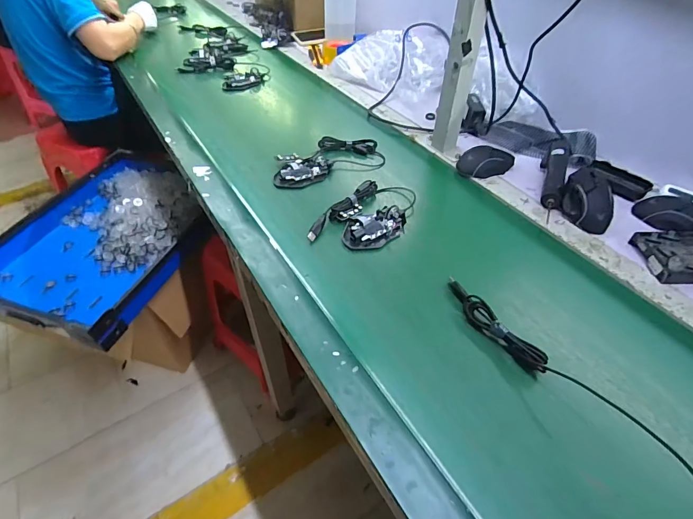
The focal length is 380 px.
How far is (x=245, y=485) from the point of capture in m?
1.012

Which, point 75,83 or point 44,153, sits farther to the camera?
point 44,153

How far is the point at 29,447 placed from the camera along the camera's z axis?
1.056 meters

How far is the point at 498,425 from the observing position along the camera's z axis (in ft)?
1.409

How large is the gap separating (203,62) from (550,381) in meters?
1.116

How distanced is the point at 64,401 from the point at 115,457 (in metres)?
0.271

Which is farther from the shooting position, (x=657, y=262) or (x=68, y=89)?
(x=68, y=89)

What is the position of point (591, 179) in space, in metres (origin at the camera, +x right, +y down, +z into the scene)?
(0.406, -0.132, 0.634)

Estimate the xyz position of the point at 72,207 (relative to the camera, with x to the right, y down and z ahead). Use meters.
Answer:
(-0.805, -0.151, 1.123)

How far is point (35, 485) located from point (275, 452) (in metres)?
0.613

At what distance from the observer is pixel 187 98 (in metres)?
0.925

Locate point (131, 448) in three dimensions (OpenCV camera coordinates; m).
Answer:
(-0.595, 0.523, 1.059)

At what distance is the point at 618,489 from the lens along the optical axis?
0.358 metres

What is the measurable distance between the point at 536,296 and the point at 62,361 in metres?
1.413

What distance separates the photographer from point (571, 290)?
54.2cm

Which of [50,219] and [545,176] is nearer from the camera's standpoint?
[545,176]

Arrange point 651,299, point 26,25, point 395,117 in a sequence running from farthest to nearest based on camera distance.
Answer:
point 26,25
point 395,117
point 651,299

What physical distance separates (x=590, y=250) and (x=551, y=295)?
0.122 m

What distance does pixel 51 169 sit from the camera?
1375 mm

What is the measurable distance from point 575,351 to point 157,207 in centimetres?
108.9

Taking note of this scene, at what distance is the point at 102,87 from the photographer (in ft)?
3.950

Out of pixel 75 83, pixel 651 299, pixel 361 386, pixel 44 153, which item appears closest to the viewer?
pixel 361 386

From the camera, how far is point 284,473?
1018 millimetres
